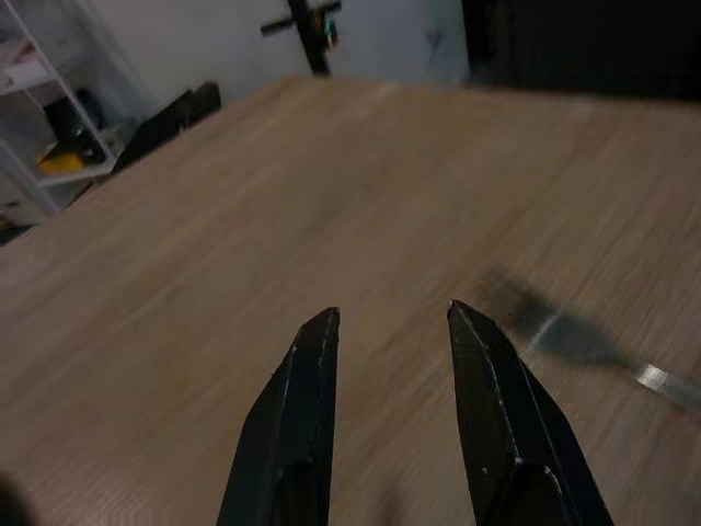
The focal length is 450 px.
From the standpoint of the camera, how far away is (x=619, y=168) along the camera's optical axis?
0.822 ft

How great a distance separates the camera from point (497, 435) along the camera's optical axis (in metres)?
0.072

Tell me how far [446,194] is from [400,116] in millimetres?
135

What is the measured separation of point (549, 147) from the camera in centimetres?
28.5

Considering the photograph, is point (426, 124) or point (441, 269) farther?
point (426, 124)

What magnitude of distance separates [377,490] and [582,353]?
3.75 inches

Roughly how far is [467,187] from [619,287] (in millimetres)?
112

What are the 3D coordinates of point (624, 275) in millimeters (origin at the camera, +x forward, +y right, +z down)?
(197, 120, 6)

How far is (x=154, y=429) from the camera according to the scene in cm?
20.9

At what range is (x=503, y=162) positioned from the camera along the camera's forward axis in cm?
28.8

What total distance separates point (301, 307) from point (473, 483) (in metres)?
0.169

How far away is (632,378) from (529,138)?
18.6 cm

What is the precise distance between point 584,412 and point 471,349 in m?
0.098

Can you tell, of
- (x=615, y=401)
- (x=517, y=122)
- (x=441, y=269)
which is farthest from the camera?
(x=517, y=122)

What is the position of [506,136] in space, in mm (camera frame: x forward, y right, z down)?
(309, 105, -88)

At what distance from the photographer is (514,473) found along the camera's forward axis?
0.066 metres

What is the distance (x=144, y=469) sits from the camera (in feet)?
0.639

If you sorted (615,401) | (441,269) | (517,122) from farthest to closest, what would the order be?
(517,122) > (441,269) > (615,401)

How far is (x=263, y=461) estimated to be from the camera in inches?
2.56

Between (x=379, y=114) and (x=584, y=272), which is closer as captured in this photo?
(x=584, y=272)

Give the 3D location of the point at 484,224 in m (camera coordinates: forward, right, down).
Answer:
(0.249, 0.072, -0.022)

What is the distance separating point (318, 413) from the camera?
7.3 centimetres
